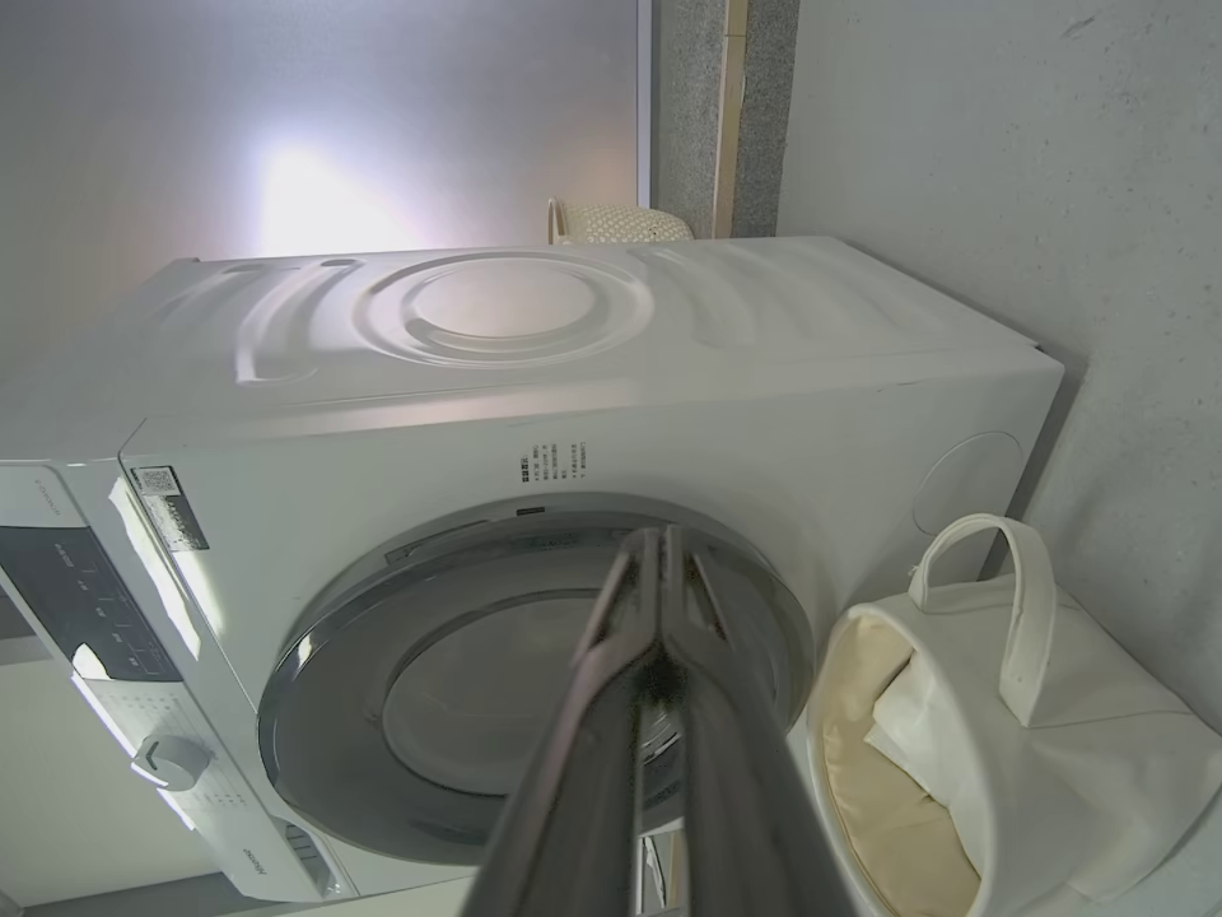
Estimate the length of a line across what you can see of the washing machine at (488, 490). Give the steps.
True span: about 77.8 cm
Edges: (73, 683), (927, 287)
Span in the image = sqrt((927 - 73)^2 + (683 - 287)^2) = 941 px
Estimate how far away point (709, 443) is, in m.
0.432
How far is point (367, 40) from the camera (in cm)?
94.9
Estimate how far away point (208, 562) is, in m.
0.387
